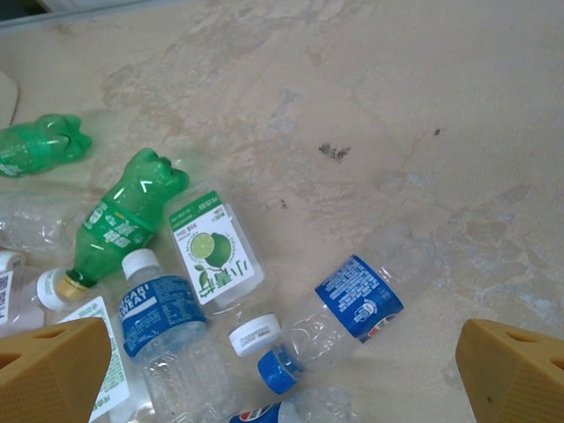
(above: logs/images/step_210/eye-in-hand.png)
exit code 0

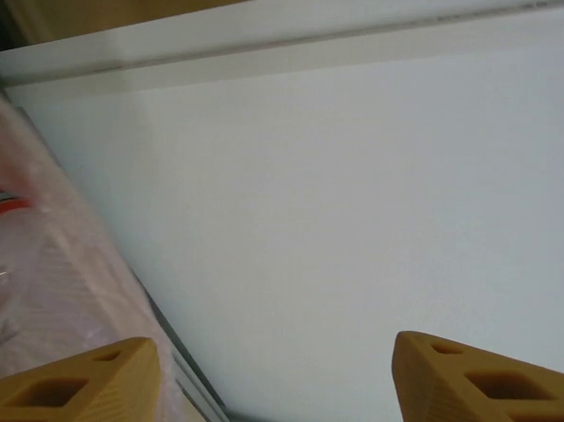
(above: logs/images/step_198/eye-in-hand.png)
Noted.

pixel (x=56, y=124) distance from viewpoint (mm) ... 470
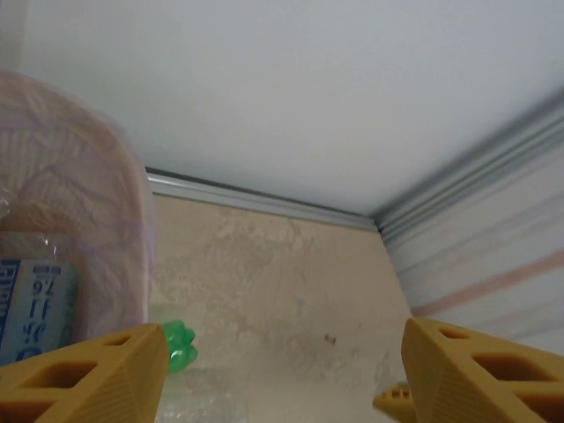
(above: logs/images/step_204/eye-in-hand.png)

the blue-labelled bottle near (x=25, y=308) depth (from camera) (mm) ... 222
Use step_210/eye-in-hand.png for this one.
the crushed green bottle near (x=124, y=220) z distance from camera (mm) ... 320
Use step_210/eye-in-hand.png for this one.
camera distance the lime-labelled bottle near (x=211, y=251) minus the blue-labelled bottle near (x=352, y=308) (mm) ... 61
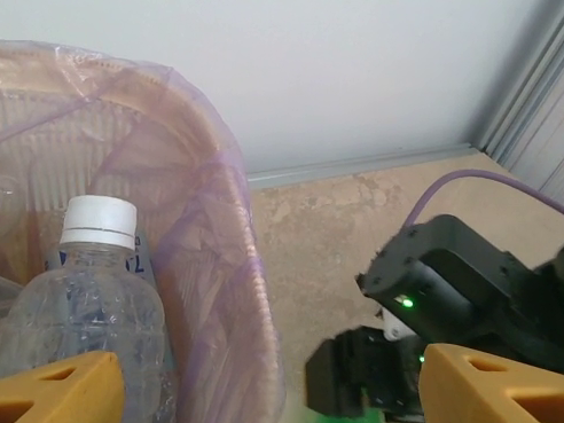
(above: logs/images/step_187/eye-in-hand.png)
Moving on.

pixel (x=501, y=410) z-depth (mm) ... 66
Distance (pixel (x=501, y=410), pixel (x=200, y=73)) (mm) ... 601
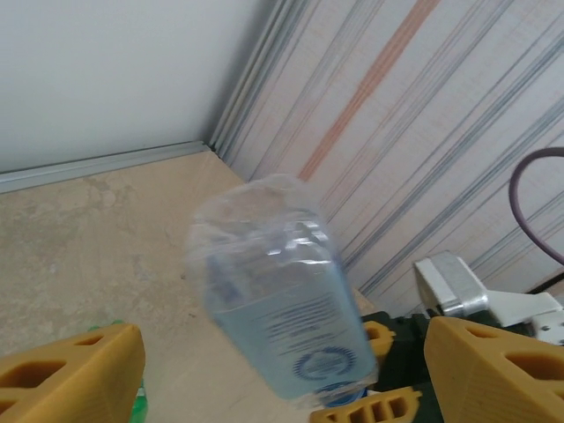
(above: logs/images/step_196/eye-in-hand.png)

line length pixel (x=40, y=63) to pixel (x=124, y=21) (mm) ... 152
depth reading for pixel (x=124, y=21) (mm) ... 578
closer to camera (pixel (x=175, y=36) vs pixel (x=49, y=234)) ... pixel (x=49, y=234)
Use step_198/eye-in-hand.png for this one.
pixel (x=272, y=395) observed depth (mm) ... 851
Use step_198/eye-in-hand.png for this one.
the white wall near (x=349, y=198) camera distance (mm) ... 421
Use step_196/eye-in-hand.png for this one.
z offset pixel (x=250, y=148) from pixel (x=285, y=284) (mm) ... 788
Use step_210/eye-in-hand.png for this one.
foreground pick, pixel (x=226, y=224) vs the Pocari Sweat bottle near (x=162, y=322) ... Pocari Sweat bottle near (x=162, y=322)
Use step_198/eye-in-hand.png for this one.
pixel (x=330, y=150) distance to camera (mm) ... 388
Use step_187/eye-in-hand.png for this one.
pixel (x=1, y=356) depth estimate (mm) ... 172
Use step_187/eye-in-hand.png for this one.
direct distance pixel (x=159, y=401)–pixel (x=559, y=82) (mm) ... 923
